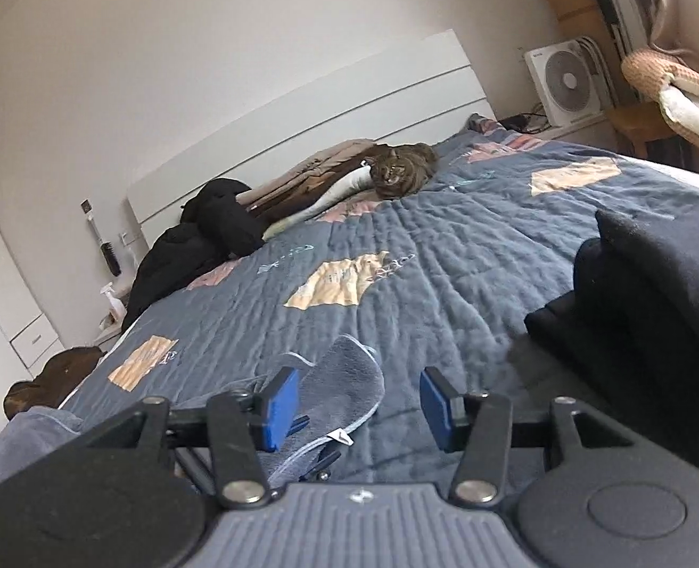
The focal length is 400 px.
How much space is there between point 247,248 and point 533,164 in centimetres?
92.3

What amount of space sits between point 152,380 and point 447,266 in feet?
1.981

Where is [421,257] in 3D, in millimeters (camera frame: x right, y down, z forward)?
(126, -46, 682)

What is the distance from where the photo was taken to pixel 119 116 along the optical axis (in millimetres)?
1593

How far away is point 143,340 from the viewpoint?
3.197 ft

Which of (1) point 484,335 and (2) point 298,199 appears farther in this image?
(2) point 298,199

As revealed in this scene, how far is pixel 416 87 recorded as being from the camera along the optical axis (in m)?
1.491

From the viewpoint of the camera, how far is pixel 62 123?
5.198ft

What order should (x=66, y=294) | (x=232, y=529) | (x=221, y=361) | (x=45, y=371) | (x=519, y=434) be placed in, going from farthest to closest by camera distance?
(x=66, y=294)
(x=45, y=371)
(x=221, y=361)
(x=519, y=434)
(x=232, y=529)

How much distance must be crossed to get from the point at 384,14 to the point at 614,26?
0.976 meters

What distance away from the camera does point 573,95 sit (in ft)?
4.103

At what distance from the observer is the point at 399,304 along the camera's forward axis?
0.576 m

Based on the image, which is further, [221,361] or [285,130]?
[285,130]

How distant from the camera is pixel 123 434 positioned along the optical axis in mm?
75

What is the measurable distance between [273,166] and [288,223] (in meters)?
0.384

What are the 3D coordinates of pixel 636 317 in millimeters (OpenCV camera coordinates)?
(198, 23, 222)

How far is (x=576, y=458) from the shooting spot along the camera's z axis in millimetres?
59

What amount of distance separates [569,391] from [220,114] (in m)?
1.743

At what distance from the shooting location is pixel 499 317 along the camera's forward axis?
0.418 metres

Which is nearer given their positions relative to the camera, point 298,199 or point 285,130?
point 298,199

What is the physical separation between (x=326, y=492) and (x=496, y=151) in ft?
4.087

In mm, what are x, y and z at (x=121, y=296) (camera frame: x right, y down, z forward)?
(-1152, 62, 1763)

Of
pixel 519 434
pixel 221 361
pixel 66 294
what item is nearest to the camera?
pixel 519 434
